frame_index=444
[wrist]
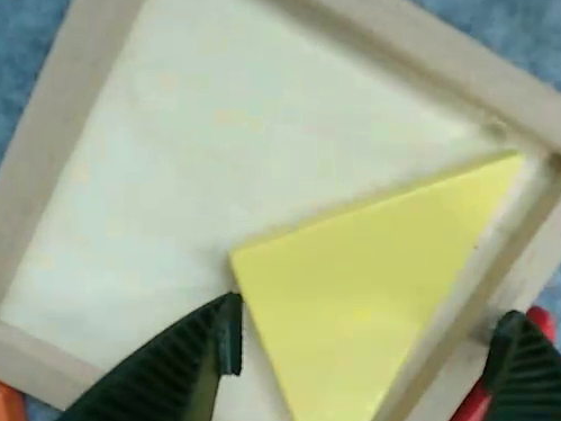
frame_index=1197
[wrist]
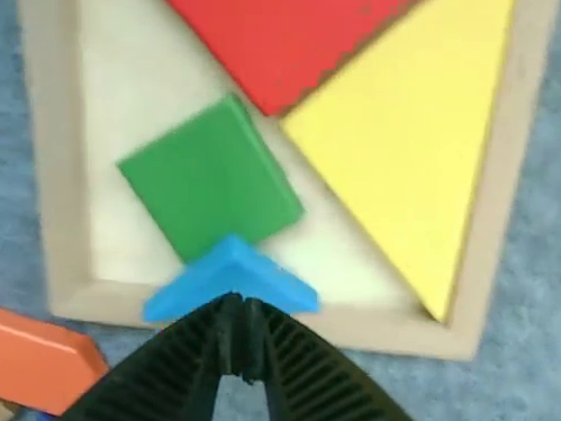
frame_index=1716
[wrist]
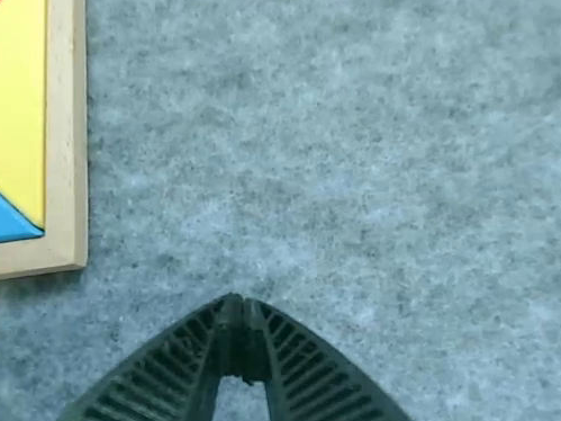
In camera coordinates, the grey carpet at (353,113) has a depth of 6 in.
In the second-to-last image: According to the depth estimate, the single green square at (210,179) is 5 in from the camera.
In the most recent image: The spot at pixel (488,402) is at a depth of 5 in.
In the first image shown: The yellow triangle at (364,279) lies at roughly 5 in from the camera.
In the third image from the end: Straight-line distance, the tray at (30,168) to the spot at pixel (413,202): 3 in.
